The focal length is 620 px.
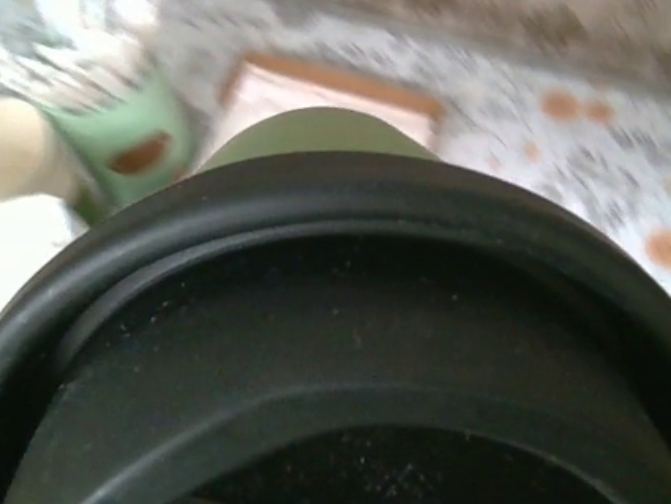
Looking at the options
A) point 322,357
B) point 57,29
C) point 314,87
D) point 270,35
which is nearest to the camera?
point 322,357

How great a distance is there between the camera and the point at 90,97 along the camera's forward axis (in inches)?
17.47

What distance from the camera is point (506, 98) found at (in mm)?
646

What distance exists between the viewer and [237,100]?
605 millimetres

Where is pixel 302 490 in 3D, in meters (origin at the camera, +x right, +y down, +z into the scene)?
(-0.004, 0.027, 0.070)

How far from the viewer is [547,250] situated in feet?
0.20

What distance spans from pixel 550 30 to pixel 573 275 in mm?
675

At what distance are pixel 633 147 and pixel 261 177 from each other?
0.64 metres

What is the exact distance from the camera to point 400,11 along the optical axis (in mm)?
708

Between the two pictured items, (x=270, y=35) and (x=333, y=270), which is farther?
(x=270, y=35)

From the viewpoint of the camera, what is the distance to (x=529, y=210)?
0.198 ft

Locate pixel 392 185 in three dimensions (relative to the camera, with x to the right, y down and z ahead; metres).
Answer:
(0.005, -0.006, 0.059)

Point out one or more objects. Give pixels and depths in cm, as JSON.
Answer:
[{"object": "takeout coffee", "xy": [341, 370], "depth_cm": 5.2}]

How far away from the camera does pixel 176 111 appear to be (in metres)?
0.54

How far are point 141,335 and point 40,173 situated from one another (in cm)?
43.8

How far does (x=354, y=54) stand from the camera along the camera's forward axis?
0.68m

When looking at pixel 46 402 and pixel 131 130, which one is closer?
pixel 46 402

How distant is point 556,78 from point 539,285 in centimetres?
65.6
